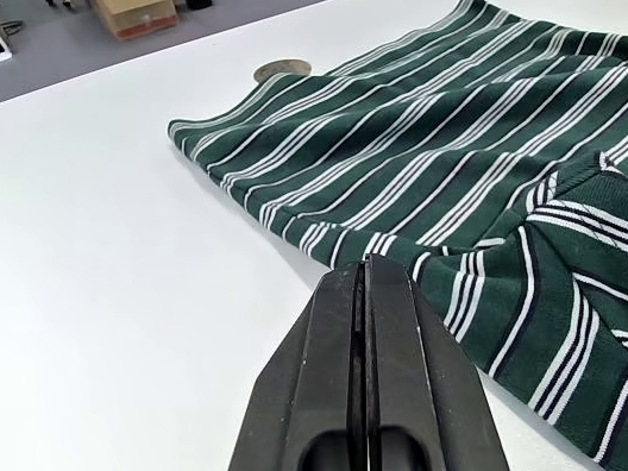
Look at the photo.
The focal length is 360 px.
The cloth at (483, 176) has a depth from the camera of 8.6in.
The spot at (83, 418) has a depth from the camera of 6.6in.
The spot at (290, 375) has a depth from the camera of 2.4in.
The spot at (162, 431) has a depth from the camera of 6.3in.
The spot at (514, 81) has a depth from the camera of 10.8in.
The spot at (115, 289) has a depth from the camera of 8.3in.
